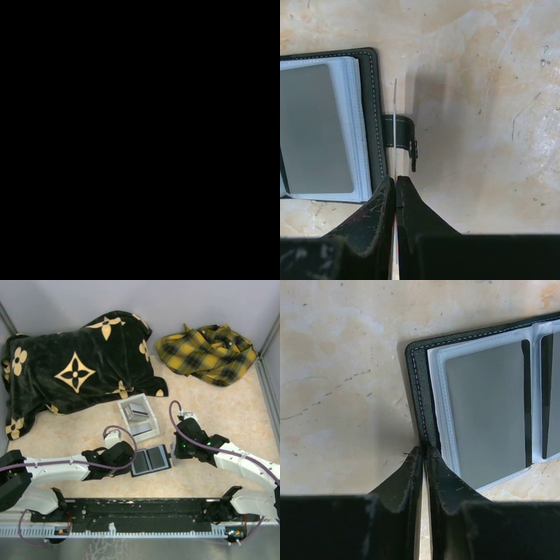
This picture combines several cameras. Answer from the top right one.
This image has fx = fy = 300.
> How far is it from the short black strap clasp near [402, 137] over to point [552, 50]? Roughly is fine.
around 98 mm
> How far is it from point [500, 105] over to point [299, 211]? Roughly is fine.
around 169 mm
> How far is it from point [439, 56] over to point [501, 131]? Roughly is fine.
around 57 mm
